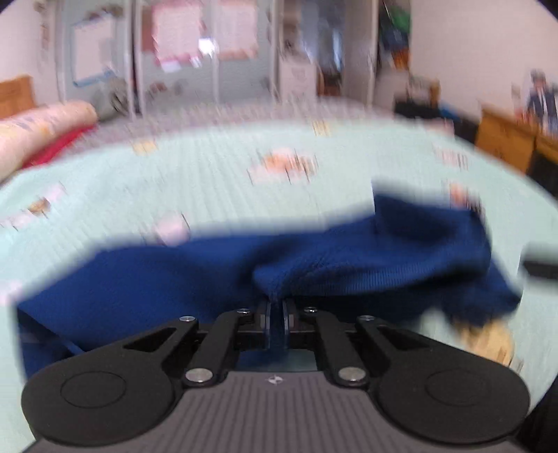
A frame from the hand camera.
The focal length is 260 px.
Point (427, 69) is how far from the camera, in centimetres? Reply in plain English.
The z-distance from the camera to point (427, 69) is 181.1 centimetres.

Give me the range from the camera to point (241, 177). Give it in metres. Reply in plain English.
In this image, the depth of point (241, 177) is roughly 0.483 metres.

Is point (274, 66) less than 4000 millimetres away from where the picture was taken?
yes

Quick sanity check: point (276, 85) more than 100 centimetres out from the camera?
yes

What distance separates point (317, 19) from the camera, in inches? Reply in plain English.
In this image, the depth of point (317, 19) is roughly 86.8 inches.

